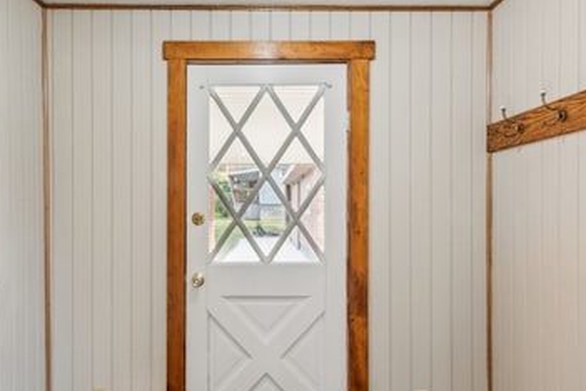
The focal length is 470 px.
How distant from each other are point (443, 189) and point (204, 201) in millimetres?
1275

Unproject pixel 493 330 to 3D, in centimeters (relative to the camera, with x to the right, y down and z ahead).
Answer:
(102, 69, 257)

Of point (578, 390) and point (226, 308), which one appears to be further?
point (226, 308)

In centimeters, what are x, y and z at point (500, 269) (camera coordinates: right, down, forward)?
(102, 37, 250)

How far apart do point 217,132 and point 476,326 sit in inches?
67.6

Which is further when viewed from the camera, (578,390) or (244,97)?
(244,97)

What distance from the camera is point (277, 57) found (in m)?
2.52

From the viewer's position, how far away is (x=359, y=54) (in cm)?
256

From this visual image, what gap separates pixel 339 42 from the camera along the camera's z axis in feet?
8.37

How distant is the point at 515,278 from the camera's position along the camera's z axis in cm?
237

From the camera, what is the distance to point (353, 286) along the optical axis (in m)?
2.56

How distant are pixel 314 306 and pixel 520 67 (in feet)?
5.07

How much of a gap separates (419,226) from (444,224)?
13 centimetres

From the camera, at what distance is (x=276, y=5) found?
2523 millimetres

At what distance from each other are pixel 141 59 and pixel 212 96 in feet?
1.41

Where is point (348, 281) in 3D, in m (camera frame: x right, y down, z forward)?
(0.28, 0.46, 2.58)

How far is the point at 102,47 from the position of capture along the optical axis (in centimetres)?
244

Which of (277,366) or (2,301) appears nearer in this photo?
(2,301)

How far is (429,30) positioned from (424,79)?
257 millimetres

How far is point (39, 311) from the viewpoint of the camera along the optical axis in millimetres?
2328

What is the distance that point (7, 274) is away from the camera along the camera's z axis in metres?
2.03
